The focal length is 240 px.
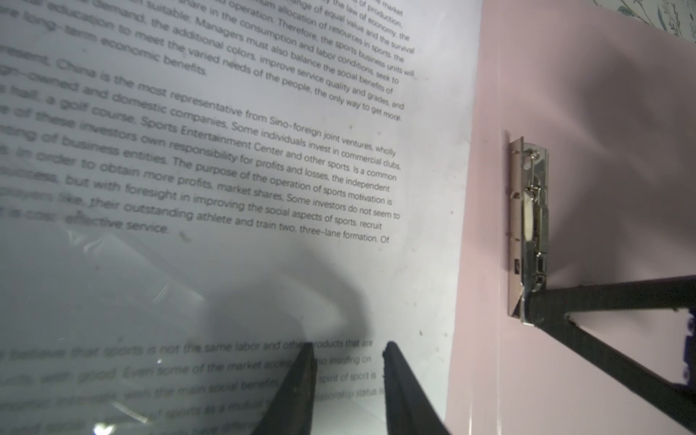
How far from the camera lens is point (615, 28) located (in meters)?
0.21

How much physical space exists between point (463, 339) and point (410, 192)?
74 millimetres

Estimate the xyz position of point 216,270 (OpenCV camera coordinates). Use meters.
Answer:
(-0.047, 0.018, 0.088)

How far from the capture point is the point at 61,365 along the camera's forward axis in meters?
0.07

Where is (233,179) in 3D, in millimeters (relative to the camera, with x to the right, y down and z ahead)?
(-43, -13, 92)

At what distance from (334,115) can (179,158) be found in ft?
0.20

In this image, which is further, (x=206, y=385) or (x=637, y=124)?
(x=637, y=124)

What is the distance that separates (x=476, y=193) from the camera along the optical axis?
0.441 feet

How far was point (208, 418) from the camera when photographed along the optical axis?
83 millimetres

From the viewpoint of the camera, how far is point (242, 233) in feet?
0.30

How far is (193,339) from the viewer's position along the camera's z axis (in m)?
0.08

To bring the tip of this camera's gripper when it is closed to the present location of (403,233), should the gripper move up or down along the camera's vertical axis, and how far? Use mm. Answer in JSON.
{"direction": "up", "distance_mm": 44}

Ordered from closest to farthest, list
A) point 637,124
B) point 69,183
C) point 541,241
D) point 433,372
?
1. point 69,183
2. point 433,372
3. point 541,241
4. point 637,124

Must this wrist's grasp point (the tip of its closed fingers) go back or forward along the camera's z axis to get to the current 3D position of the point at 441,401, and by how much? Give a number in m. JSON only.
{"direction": "forward", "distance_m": 0.021}

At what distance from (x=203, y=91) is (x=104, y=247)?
0.06 meters

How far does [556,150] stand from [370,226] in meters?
0.15

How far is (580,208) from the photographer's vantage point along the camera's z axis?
0.17 meters

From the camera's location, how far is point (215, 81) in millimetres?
93

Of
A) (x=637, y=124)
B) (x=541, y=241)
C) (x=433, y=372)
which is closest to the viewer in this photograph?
(x=433, y=372)

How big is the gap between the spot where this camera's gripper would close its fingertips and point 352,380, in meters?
0.01

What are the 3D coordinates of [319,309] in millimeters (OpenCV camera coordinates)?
(-12, 35, 99)

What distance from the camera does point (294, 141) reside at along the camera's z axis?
0.10 meters

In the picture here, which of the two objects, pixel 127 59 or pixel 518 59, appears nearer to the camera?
pixel 127 59

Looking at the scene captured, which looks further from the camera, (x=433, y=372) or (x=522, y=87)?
(x=522, y=87)

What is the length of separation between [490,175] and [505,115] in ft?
0.13

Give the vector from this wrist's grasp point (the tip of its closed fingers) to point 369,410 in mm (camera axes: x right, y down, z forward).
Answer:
(10, 25, 9)

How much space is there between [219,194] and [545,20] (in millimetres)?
238
